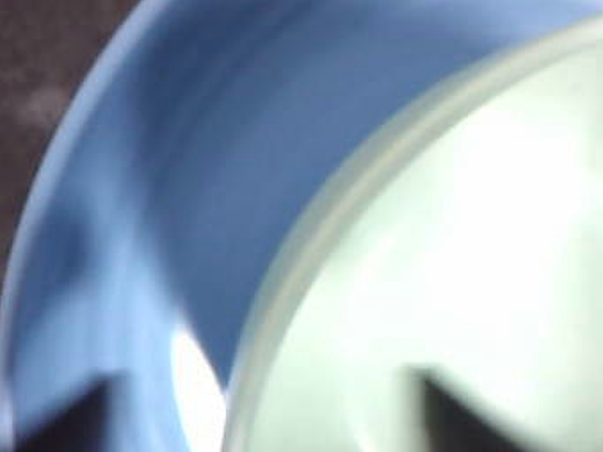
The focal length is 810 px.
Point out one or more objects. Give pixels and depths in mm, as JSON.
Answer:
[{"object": "bowl", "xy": [538, 303], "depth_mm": 166}]

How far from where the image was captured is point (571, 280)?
16.5 cm

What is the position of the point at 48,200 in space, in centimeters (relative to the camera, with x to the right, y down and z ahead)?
(-4.0, -0.4, 12.8)

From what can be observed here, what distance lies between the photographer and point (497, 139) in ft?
0.495

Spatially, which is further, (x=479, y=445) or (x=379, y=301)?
(x=379, y=301)

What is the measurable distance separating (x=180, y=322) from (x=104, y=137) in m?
0.041

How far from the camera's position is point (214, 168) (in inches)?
5.68

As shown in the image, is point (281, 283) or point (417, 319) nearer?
point (281, 283)

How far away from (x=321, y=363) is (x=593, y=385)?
0.059 m

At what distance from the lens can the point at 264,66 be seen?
144 mm

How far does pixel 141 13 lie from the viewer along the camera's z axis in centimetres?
12.3

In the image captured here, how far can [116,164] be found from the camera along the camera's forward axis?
0.132 meters

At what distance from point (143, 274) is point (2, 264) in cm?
2.8

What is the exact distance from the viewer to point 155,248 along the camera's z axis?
14.5 cm

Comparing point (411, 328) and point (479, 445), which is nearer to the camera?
point (479, 445)

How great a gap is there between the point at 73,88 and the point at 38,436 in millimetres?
69

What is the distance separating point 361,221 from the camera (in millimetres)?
152

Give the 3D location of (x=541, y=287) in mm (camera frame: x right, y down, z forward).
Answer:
(48, 12, 165)
